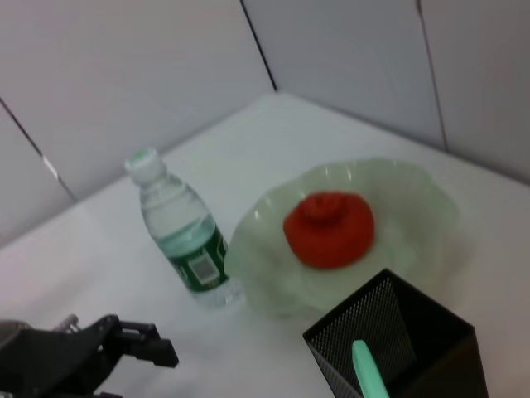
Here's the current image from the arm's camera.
Input: In the real world, how wide is the bottle cap at (146, 166), in m?
Output: 0.029 m.
